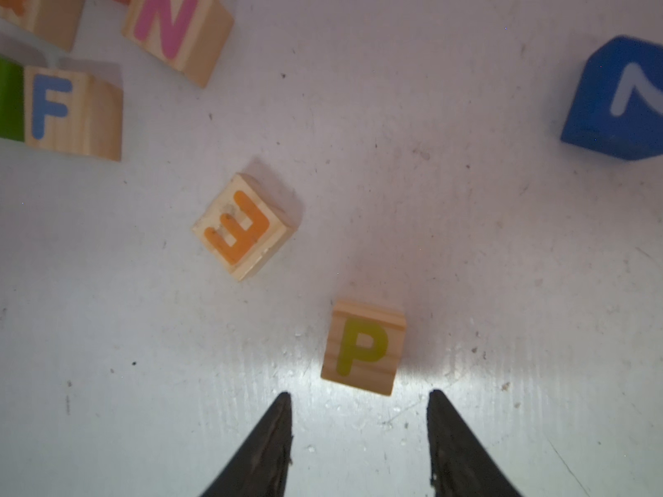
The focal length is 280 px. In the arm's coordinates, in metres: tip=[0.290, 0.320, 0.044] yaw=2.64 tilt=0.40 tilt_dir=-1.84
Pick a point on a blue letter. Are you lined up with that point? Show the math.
Blue letter: pixel (43, 107)
Going straight down, the gripper lands at: (369, 383)
Gap right in the picture ~ -0.135 m
Gap up in the picture ~ 0.101 m
Picture right, in the arm's axes = (cos(yaw), sin(yaw)) = (cos(2.64), sin(2.64)) = (-0.877, 0.481)
Picture up, in the arm's axes = (-sin(yaw), cos(yaw)) = (-0.481, -0.877)
Move = gap right * picture right + gap up * picture up = -0.135 * (-0.877, 0.481) + 0.101 * (-0.481, -0.877) = (0.070, -0.154) m
Target = tip + move = (0.290, 0.320) + (0.070, -0.154) = (0.360, 0.166) m
Distance to move = sqrt(0.070**2 + (-0.154)**2) = 0.169 m
Lined up (within 0.02 m)? 0.169 >= 0.02, so no
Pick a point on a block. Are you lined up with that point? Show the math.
Block: pixel (640, 76)
Going straight down, the gripper lands at: (369, 383)
Gap right in the picture ~ 0.091 m
Gap up in the picture ~ 0.105 m
Picture right, in the arm's axes = (cos(yaw), sin(yaw)) = (cos(2.64), sin(2.64)) = (-0.877, 0.481)
Picture up, in the arm's axes = (-sin(yaw), cos(yaw)) = (-0.481, -0.877)
Move = gap right * picture right + gap up * picture up = 0.091 * (-0.877, 0.481) + 0.105 * (-0.481, -0.877) = (-0.130, -0.048) m
Target = tip + move = (0.290, 0.320) + (-0.130, -0.048) = (0.160, 0.272) m
Distance to move = sqrt((-0.130)**2 + (-0.048)**2) = 0.139 m
Lined up (within 0.02 m)? 0.139 >= 0.02, so no
